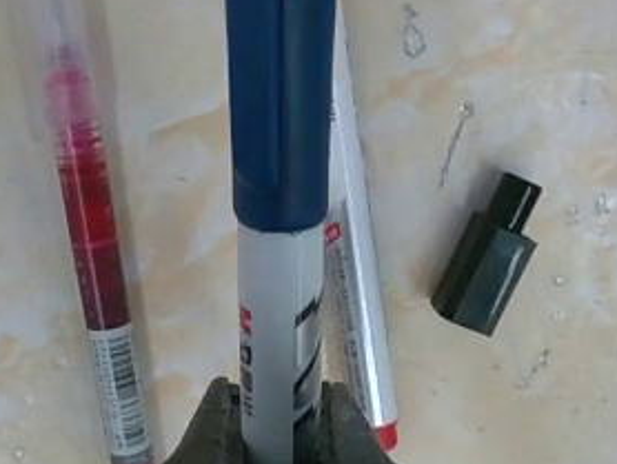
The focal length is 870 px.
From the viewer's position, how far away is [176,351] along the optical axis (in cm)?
19.1

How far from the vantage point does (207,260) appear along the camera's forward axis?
0.615 ft

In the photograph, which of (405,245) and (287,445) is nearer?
(287,445)

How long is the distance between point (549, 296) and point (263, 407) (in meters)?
0.112

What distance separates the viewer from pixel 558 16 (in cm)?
18.4

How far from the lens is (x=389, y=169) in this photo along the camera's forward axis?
0.615 feet

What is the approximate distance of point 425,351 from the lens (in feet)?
0.651

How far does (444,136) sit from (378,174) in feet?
0.053

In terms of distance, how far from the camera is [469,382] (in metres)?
0.201

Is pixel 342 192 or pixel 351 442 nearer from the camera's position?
pixel 351 442

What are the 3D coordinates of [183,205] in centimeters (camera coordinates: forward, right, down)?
(18.4, -2.7, -0.5)

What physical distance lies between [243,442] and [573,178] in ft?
0.369

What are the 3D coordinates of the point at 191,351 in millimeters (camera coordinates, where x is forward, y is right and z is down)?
(192, -26, 27)

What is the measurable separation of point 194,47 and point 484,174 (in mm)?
67

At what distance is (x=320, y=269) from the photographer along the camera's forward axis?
0.100 meters

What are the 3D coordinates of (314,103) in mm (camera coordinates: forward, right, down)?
(90, 1, -13)

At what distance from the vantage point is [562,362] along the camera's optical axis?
20.3cm

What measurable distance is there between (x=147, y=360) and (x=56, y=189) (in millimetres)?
42

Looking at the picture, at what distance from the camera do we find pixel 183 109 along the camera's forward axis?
18.0 centimetres

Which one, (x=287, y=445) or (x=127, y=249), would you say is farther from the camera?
(x=127, y=249)

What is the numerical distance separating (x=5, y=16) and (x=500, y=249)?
0.110m
